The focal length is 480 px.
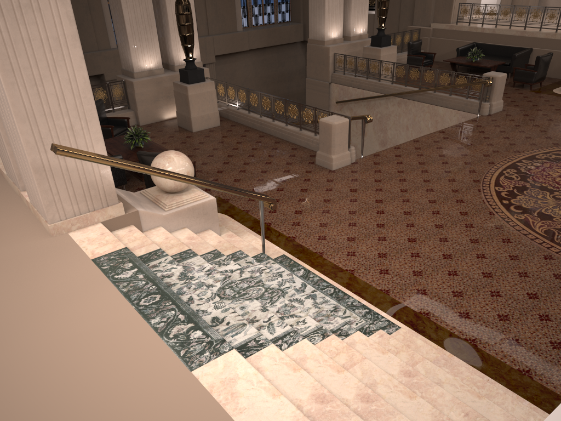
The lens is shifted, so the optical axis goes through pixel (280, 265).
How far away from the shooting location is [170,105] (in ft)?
37.2

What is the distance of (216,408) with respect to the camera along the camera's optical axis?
2815 mm

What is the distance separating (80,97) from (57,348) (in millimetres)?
2338

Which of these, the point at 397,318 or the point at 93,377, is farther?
the point at 397,318

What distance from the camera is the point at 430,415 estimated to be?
3192mm

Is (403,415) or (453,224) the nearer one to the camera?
(403,415)

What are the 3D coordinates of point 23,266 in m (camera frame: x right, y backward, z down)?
(-2.25, -4.23, 0.01)

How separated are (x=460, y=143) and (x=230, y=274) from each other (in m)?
6.53

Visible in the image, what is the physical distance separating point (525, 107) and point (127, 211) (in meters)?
9.99

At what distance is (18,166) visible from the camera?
4851 millimetres

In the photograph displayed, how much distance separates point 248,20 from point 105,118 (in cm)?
1256

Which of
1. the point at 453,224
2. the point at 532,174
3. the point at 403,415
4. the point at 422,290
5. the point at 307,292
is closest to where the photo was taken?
the point at 403,415

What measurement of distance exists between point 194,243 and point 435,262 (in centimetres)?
287

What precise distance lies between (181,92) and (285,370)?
8.64 m

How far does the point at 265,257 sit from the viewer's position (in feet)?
18.0

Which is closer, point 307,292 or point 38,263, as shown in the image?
point 38,263

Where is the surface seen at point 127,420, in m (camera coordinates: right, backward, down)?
(-0.87, -2.76, 0.89)

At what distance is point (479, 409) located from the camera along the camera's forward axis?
3571mm

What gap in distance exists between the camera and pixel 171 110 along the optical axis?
11430mm

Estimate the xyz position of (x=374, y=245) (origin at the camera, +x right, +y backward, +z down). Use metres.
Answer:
(1.21, -6.21, -0.27)

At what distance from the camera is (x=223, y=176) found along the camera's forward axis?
834 cm

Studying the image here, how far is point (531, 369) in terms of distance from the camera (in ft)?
14.1

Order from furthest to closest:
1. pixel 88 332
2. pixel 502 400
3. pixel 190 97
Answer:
pixel 190 97
pixel 502 400
pixel 88 332
